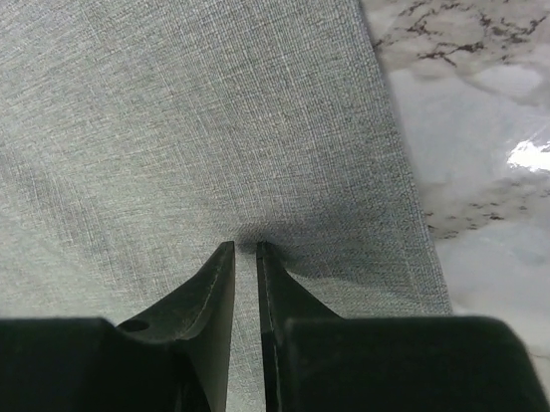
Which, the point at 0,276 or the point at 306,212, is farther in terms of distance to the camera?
the point at 0,276

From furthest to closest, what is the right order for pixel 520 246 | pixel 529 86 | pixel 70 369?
pixel 520 246 → pixel 529 86 → pixel 70 369

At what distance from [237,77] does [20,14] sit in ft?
0.280

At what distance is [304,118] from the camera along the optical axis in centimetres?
11.7

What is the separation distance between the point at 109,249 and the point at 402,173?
5.59 inches

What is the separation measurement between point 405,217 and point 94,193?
131 mm

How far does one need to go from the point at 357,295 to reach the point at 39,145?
148 millimetres

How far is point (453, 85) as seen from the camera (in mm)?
97

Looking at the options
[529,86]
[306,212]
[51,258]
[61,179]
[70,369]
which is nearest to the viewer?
[70,369]

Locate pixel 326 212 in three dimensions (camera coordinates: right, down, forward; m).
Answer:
(0.017, 0.002, 0.132)

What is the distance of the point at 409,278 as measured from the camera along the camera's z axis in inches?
5.24

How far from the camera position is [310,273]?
149 millimetres

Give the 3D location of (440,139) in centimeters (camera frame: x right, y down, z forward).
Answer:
(4.4, -1.8, 10.6)

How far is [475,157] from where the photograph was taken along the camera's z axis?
10.5cm

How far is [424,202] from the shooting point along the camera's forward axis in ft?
0.383

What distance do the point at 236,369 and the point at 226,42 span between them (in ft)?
0.528

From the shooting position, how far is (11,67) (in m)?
0.148

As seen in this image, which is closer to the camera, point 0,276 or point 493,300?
point 493,300

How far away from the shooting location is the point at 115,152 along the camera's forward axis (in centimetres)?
15.3

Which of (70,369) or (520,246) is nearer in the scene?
(70,369)

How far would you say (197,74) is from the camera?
122 mm

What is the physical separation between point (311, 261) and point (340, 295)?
18 mm

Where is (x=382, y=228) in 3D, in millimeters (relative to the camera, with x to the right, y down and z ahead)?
(34, 7, 127)
